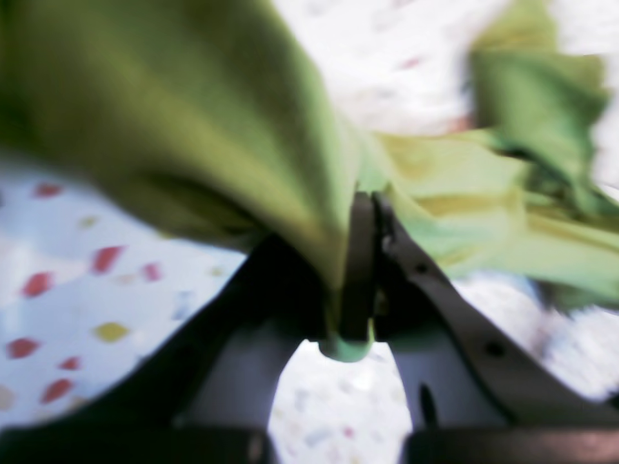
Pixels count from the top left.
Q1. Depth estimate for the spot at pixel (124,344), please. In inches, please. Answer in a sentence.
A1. Relative to the camera, the spot at pixel (124,344) sits at a depth of 6.6 inches.

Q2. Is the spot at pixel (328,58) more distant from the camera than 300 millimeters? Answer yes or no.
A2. No.

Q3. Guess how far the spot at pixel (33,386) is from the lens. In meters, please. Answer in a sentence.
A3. The z-distance from the camera to the spot at pixel (33,386) is 0.153 meters.

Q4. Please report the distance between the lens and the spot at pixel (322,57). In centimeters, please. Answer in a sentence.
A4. The spot at pixel (322,57) appears at a camera distance of 18.9 centimeters.

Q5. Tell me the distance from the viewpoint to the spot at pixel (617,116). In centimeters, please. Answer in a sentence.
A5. The spot at pixel (617,116) is at a depth of 35.5 centimeters.

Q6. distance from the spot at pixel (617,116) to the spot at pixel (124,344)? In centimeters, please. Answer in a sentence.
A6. A string stretched from the spot at pixel (617,116) to the spot at pixel (124,344) would measure 49.8 centimeters.

